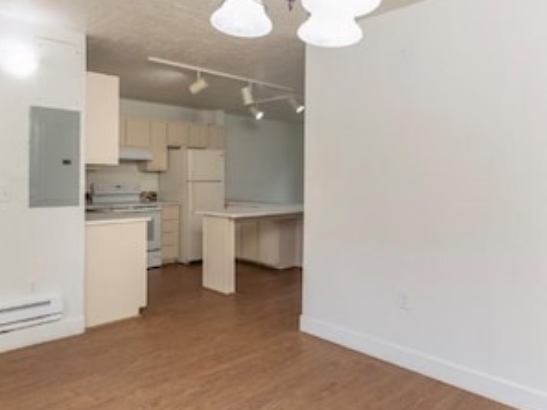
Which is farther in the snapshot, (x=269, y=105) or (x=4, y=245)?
(x=269, y=105)

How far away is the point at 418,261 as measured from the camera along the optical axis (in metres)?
3.20

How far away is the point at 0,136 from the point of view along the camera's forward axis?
119 inches

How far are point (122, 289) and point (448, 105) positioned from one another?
118 inches

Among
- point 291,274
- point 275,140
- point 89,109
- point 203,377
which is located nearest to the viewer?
point 203,377

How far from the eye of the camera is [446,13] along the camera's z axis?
9.78 feet

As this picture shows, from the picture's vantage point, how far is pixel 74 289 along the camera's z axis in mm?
3557

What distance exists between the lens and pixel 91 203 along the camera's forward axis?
18.5 ft

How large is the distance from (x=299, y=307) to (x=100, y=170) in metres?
3.37

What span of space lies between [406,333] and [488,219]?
0.94 meters

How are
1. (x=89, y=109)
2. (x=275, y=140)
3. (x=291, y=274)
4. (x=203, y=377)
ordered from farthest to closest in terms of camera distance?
1. (x=275, y=140)
2. (x=291, y=274)
3. (x=89, y=109)
4. (x=203, y=377)

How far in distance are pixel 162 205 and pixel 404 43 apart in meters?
4.19

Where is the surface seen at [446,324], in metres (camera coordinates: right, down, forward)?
(1.04, 0.74, 3.10)

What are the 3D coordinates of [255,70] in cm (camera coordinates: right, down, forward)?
(-24, -146, 485)

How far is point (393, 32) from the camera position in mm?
3230

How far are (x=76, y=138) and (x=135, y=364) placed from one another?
1.83 m

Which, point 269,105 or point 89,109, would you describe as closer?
point 89,109

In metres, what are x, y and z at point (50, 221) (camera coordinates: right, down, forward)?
(-1.78, 0.13, 3.38)

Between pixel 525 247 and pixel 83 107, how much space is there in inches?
127

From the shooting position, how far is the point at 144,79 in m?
5.12

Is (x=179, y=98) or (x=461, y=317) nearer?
(x=461, y=317)

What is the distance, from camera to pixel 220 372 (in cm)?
301

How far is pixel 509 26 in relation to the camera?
2749 mm
